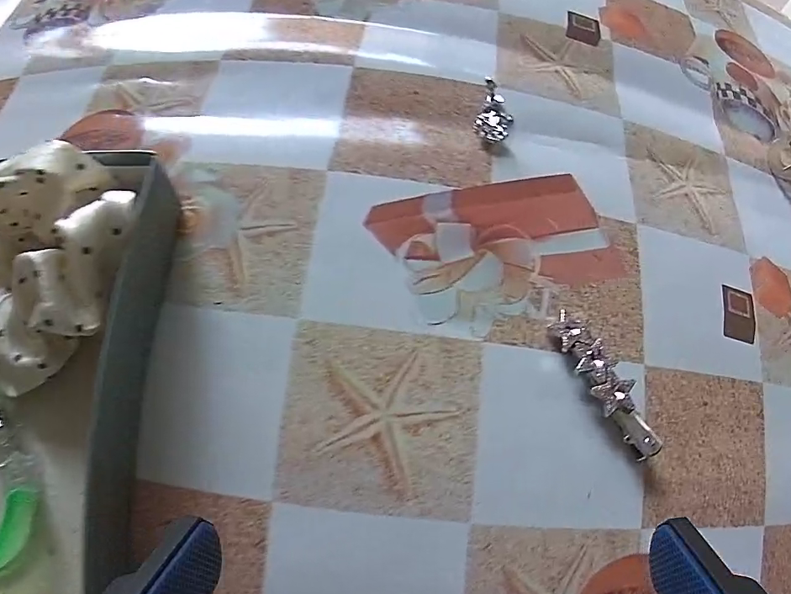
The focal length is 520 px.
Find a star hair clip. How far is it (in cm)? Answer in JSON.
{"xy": [571, 333], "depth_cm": 18.7}
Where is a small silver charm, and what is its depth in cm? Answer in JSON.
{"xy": [496, 120], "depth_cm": 21.1}
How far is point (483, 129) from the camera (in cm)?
20.9
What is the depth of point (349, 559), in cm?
16.2
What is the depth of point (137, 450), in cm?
15.9
